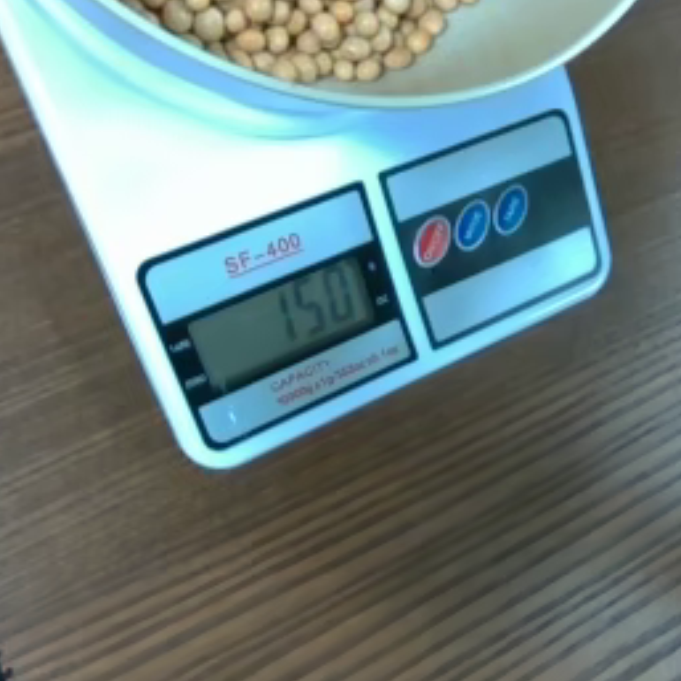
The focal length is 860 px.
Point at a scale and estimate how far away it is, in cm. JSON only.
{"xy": [335, 242], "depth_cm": 24.3}
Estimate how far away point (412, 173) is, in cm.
25.0
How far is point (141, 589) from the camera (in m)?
0.247
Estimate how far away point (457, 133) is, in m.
0.254
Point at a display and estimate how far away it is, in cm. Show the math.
Pixel: (266, 332)
Opposite edges: (202, 359), (365, 289)
Size in pixels = √((365 - 202)² + (359 - 289)²) = 177 px
Physical size ≈ 5.0 cm
Distance from the camera = focal length × physical size / size in pixels = 860 × 5.0 / 177 = 24.3 cm
